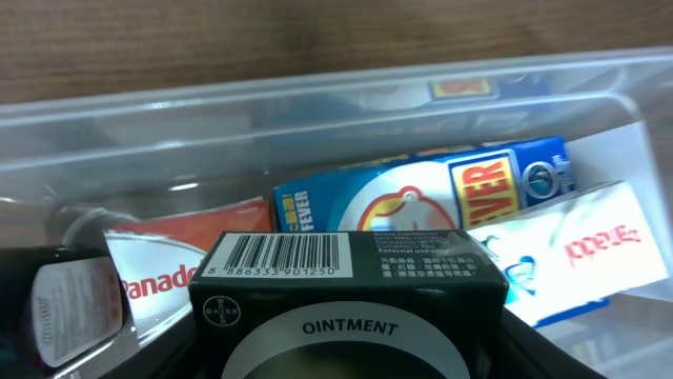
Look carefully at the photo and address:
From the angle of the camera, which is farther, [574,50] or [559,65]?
[574,50]

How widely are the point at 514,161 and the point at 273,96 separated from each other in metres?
0.146

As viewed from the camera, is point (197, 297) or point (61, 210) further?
point (61, 210)

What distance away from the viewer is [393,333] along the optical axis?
0.067 m

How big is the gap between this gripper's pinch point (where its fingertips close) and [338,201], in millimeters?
83

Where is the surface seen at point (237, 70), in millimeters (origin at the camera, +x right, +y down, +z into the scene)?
(-60, -72, 203)

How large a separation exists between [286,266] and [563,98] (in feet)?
0.535

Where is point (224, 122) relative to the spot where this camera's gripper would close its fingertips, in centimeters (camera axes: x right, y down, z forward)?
(-3.8, -5.7, 2.1)

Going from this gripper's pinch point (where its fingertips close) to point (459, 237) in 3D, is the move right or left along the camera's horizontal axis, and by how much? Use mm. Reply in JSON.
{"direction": "right", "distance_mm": 30}

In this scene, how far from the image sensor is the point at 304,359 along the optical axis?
0.068 metres

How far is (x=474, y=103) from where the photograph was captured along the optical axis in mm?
148

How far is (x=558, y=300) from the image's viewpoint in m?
0.149

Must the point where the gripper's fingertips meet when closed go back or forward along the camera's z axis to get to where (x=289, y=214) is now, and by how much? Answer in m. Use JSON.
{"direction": "forward", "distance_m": 0.072}

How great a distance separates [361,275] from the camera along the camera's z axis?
0.219 feet

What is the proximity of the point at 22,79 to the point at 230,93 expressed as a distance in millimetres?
161

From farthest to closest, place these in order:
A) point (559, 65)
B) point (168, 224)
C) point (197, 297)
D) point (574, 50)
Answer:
point (574, 50) → point (168, 224) → point (559, 65) → point (197, 297)

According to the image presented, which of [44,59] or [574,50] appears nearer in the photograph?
[44,59]

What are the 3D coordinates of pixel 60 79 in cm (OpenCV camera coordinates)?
(-15.1, -6.0, 18.4)

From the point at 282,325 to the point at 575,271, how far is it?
14.7cm

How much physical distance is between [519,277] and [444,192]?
0.055m

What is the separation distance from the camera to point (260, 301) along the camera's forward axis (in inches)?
2.53

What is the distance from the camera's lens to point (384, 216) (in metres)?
0.177

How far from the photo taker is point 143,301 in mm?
138

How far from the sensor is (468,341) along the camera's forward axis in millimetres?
69

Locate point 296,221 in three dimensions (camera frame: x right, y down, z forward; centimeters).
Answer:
(-2.1, 1.5, 16.7)

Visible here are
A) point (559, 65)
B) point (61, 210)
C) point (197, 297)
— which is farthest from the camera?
point (61, 210)
